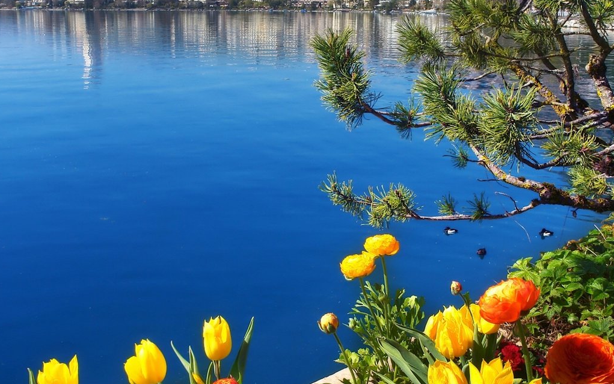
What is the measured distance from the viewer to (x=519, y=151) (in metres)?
2.14

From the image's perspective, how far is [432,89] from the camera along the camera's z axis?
87.4 inches

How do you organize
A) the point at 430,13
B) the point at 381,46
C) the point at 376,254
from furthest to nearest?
the point at 430,13, the point at 381,46, the point at 376,254

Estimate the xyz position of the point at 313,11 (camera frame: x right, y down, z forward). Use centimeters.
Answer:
(62, -1946, 6866)

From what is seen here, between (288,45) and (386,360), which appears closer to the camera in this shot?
(386,360)

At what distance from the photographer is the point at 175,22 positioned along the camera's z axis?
3899cm

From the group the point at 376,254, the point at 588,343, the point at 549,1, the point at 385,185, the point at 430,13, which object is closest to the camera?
the point at 588,343

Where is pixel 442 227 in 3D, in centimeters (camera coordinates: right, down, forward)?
(101, 27, 479)

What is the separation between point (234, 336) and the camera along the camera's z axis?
312 centimetres

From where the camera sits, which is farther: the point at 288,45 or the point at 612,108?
the point at 288,45

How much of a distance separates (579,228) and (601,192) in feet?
8.03

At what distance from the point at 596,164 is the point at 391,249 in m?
1.14

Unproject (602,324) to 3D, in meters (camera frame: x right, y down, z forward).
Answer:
(1.09, 0.49, 2.39)

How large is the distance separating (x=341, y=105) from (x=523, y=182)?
838 mm

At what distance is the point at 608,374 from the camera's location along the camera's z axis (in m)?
1.21

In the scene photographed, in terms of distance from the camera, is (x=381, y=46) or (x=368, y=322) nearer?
(x=368, y=322)

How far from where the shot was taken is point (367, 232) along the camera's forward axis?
4.77m

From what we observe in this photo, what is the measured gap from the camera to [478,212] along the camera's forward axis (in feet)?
8.48

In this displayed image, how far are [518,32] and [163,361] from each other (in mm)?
2285

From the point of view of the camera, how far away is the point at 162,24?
35645mm

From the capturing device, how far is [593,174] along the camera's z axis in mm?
2231

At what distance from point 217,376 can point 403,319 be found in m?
0.90

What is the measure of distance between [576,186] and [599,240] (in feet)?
3.69
